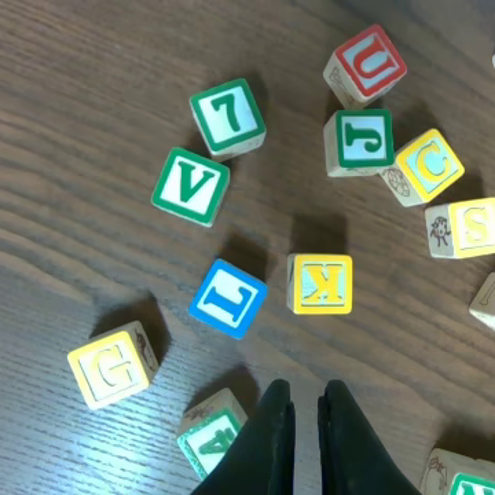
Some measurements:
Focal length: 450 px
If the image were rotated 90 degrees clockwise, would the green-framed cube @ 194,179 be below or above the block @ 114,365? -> below
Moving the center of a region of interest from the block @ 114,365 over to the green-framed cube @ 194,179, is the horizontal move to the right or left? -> right
